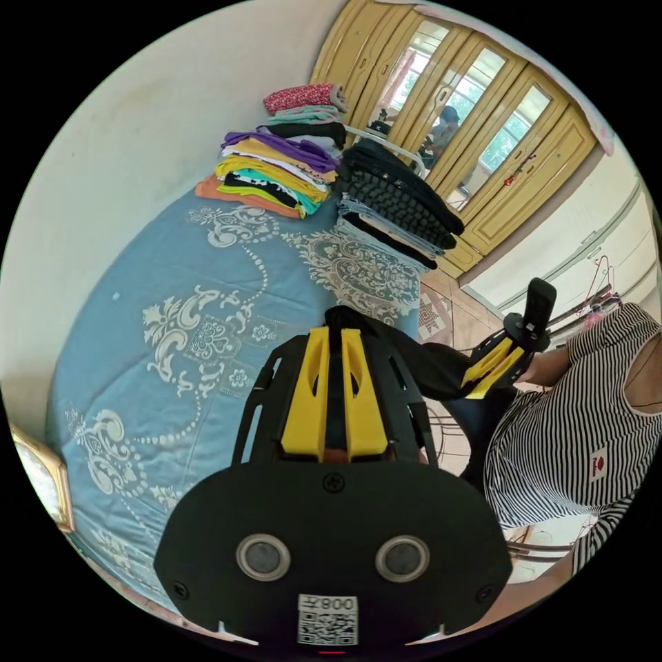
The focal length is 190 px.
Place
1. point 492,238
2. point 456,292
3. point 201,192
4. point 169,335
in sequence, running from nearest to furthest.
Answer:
point 169,335, point 201,192, point 492,238, point 456,292

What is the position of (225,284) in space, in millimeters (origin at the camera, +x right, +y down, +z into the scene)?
(-344, -166, 540)

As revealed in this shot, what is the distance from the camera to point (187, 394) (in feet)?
1.311

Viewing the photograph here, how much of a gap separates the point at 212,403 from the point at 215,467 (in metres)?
0.165

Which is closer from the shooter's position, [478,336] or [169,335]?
[169,335]

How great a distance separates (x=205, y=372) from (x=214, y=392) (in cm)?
5.8

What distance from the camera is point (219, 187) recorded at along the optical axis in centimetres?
58.4

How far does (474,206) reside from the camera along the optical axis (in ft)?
4.179

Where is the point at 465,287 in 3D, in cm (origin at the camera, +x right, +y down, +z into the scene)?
(164.2, -62.8, 206.4)

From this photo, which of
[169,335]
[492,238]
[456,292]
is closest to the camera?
[169,335]

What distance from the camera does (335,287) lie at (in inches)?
25.54

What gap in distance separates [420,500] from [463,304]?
8.387ft

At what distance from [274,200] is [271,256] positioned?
0.919 feet

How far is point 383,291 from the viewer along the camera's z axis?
70.3 cm

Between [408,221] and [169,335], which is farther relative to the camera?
[408,221]

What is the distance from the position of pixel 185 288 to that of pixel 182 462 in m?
0.500

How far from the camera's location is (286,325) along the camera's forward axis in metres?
0.551

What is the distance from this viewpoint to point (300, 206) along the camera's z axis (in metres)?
0.667

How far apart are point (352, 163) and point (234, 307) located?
2.089ft

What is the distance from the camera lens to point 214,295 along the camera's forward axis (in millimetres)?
516

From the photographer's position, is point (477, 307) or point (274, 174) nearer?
point (274, 174)

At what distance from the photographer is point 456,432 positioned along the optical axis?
1.358m

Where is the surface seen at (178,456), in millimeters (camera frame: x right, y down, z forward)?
(-396, 300, 333)
